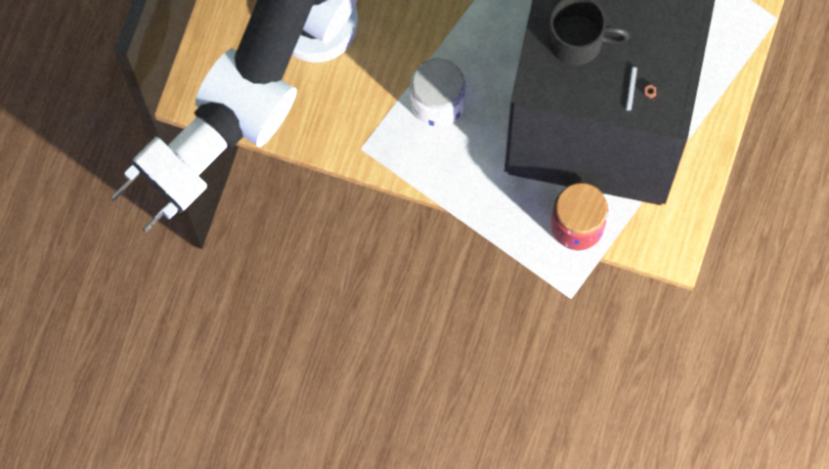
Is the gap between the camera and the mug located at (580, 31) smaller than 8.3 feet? no
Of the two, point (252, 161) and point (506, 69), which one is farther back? point (252, 161)
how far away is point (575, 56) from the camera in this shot approx. 12.8 feet
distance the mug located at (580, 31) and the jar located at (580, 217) approx. 1.2 feet
